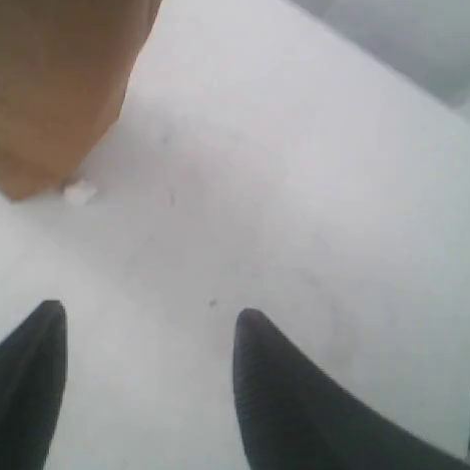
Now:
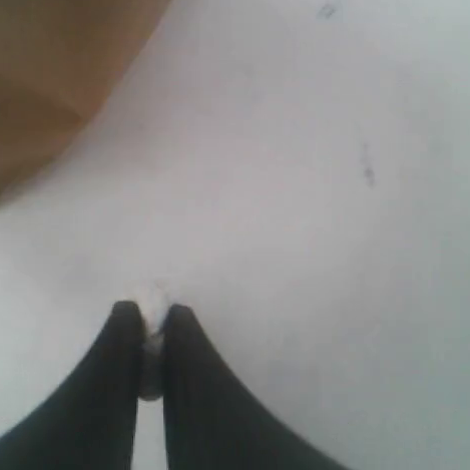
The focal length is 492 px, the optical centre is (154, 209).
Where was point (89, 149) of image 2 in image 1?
[65, 191]
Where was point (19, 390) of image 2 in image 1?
[34, 270]
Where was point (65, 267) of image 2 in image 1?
[53, 232]
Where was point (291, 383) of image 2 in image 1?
[126, 279]
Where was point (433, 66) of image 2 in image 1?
[196, 177]
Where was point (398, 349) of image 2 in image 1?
[164, 273]
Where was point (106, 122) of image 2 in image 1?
[72, 182]
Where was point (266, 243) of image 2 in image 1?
[125, 232]
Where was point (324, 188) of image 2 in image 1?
[148, 216]
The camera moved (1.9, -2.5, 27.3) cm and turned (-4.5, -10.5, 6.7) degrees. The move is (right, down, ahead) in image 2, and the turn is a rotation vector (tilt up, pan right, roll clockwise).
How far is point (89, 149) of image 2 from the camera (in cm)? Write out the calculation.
Match in image 1: (65, 191)
Lens distortion: small
Corrected for the turn = (65, 191) rotated by (4.5, 10.5, -6.7) degrees = (152, 158)
Disparity in x = 152 - 89 = 63 px
Pixels from centre = 152 - 154 = -2 px
Depth = (focal length * move right - pixels from centre * move ahead) / disparity = (492 * 1.9 - (-2) * 27.3) / 63 = (934.8 - (-54.6)) / 63 = 989.4 / 63 = 15.7 cm
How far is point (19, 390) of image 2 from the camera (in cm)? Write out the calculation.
Match in image 1: (34, 270)
Lens distortion: small
Corrected for the turn = (34, 270) rotated by (4.5, 10.5, -6.7) degrees = (132, 238)
Disparity in y = 238 - 390 = -152 px
Pixels from centre = 238 - 209 = 29 px
Depth = (focal length * move down - pixels from centre * move ahead) / disparity = (492 * (-2.5) - 29 * 27.3) / (-152) = (-1230 - 791.7) / (-152) = -2021.7 / (-152) = 13.3 cm
